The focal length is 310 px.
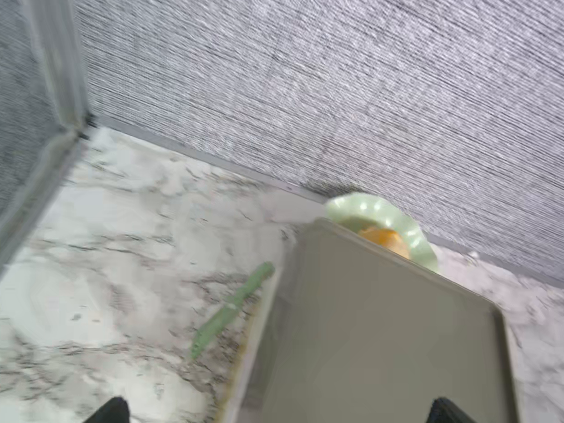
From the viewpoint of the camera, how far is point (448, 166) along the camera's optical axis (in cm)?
55.1

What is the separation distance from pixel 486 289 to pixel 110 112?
2.532 ft

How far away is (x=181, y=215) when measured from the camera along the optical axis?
45.3 cm

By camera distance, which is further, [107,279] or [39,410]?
[107,279]

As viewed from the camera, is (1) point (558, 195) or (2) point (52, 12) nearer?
(2) point (52, 12)

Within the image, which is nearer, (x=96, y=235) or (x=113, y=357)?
(x=113, y=357)

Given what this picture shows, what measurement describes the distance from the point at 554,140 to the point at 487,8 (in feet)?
0.843

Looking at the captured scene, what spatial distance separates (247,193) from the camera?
1.732 ft

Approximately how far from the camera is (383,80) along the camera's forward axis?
0.448 m

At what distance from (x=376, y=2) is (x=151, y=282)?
0.422 metres

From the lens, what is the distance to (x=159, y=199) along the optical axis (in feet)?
1.491

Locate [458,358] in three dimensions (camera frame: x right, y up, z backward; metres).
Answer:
(0.147, -0.116, -0.252)

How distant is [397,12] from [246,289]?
378 mm

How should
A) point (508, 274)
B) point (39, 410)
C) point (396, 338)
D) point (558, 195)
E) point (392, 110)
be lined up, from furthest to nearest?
point (508, 274), point (558, 195), point (392, 110), point (39, 410), point (396, 338)

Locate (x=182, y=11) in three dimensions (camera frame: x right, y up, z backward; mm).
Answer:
(-128, 235, -401)

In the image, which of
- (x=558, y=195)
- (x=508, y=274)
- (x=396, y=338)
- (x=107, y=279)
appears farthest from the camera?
(x=508, y=274)

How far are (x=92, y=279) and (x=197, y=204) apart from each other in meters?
0.177

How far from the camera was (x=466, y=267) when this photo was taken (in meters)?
0.645

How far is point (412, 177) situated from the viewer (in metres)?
0.571

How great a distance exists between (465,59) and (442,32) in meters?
0.053

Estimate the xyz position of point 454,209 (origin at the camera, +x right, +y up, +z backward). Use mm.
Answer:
(338, 1, -618)

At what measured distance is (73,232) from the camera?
1.259ft

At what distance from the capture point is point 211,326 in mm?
385
